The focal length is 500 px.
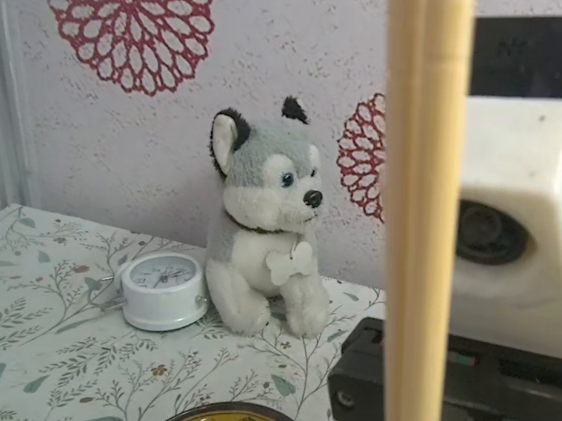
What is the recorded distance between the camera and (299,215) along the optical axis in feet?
1.670

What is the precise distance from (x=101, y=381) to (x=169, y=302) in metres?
0.091

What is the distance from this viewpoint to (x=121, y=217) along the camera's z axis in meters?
0.809

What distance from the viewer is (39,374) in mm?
522

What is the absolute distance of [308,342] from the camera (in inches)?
22.29

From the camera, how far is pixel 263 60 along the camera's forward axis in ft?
2.169

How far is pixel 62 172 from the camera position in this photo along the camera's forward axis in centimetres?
81.4

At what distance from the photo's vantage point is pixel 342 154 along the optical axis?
66.5 centimetres

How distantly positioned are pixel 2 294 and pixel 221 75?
1.099ft

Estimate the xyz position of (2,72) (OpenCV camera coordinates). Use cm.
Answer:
(-33.4, -15.8, 77.2)

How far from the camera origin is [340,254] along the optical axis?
0.715 metres

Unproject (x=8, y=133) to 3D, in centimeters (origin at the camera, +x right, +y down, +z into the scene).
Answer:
(-34.2, -9.0, 79.9)

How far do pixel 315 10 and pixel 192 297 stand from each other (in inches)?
13.35

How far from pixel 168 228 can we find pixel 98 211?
0.102 metres

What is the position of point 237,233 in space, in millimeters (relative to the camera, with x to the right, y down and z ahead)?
(-39, 24, 550)

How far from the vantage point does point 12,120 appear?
0.793 meters
